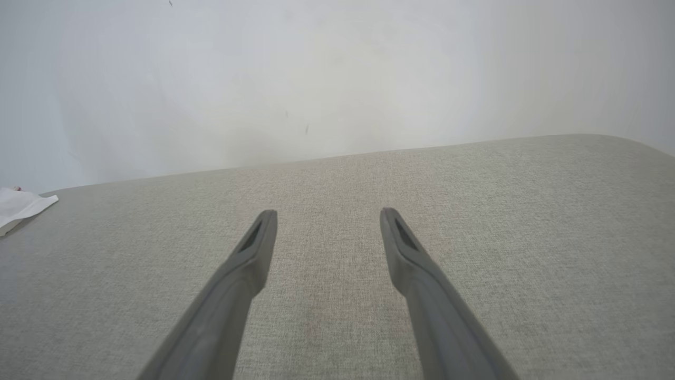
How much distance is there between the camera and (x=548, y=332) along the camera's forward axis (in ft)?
0.430

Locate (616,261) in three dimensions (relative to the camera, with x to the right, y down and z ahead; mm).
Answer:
(180, 33, 159)

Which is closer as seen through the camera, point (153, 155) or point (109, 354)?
point (109, 354)

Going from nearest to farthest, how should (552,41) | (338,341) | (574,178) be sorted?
(338,341) < (574,178) < (552,41)

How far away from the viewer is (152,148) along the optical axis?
565 mm

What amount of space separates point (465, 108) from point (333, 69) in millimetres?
253

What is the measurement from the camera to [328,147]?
534 mm

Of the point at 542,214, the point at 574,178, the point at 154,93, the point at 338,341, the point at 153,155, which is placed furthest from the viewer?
the point at 153,155

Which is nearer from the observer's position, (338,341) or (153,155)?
(338,341)

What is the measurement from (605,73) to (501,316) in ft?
1.796

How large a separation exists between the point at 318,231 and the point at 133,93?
21.77 inches

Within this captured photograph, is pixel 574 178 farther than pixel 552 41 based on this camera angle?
No

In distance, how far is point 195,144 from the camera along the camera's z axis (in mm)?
553

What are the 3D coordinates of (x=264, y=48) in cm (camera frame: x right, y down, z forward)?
(-13.1, -28.5, 44.4)

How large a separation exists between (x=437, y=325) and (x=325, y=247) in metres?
0.141

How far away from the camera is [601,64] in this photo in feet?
1.346

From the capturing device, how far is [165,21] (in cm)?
43.0

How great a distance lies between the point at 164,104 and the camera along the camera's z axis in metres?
0.510

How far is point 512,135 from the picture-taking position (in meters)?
0.489

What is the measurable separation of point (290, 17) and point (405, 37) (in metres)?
0.194

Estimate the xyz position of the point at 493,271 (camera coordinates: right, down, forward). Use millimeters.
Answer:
(100, 39, 165)

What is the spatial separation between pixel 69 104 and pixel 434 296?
0.801 metres

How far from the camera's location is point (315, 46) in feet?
1.431
